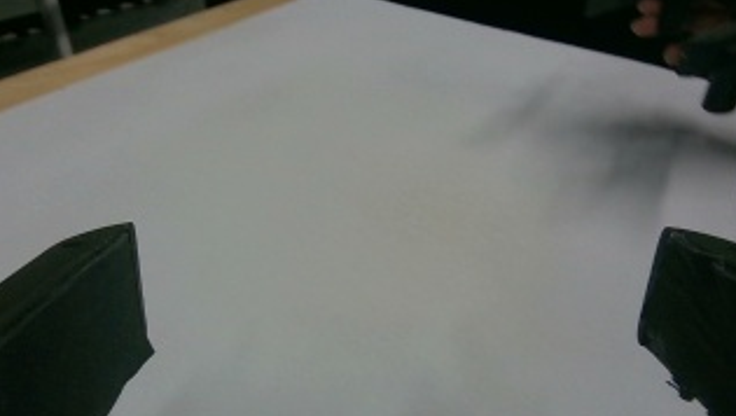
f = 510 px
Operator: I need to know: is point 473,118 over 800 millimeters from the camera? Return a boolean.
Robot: False
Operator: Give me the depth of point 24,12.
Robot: About 1447 millimeters
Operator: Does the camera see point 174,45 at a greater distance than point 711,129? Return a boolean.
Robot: True
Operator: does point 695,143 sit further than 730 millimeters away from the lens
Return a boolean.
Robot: False
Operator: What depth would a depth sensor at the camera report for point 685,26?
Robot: About 379 millimeters
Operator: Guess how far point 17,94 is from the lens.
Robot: About 435 millimeters
